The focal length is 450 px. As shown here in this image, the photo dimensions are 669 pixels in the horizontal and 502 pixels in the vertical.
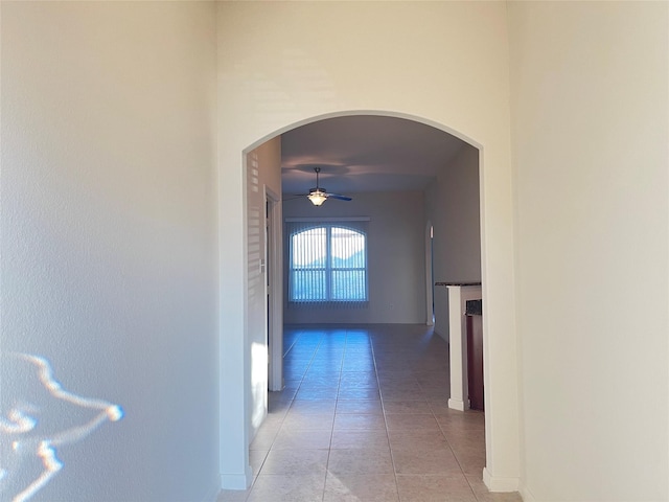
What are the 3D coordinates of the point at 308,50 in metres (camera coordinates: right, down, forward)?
(-0.15, -1.18, 2.68)

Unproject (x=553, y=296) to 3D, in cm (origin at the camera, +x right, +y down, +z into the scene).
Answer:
(97, 20, 202)

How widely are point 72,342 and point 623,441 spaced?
1.72 metres

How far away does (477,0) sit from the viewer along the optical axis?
265 centimetres

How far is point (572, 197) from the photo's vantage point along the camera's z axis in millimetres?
1821

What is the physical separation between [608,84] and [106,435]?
202 cm

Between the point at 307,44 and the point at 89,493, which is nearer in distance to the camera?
the point at 89,493

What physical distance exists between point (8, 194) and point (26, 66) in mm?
342

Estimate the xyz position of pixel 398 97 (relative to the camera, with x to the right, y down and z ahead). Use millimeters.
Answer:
(375, -893, 2648)

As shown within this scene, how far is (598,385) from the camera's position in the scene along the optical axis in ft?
5.30

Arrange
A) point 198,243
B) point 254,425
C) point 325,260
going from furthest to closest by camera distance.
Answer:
point 325,260, point 254,425, point 198,243

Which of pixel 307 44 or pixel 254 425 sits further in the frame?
pixel 254 425

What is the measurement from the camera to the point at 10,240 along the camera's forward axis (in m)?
1.08

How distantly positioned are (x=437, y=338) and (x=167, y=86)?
694 centimetres

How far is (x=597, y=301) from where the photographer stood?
5.30 feet

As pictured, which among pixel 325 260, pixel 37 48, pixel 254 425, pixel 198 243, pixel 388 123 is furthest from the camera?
pixel 325 260

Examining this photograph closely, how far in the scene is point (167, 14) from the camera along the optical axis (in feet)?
6.60

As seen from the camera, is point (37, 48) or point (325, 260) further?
point (325, 260)

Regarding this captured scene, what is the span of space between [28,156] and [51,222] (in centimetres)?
18

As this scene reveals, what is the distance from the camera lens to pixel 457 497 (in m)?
2.53

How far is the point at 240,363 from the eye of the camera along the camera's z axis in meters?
2.66

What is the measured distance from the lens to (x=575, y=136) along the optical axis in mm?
1781

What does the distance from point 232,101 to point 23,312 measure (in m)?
1.90
